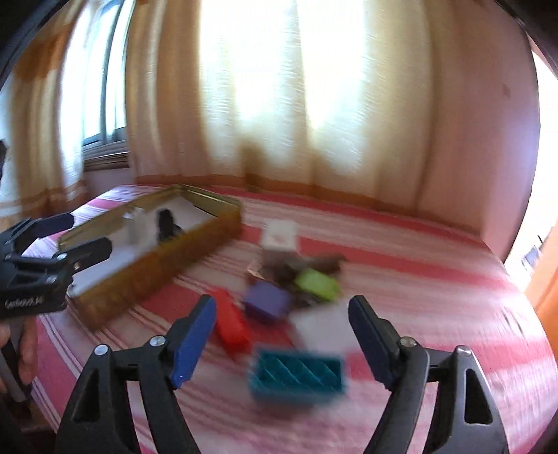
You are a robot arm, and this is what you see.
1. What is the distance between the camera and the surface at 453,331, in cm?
18.3 cm
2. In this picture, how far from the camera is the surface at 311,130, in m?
0.413 m
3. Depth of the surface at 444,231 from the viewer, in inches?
16.3 in
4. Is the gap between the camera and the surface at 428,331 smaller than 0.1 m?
no
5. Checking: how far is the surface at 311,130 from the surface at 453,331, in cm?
44.4 cm
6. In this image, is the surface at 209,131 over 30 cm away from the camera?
yes
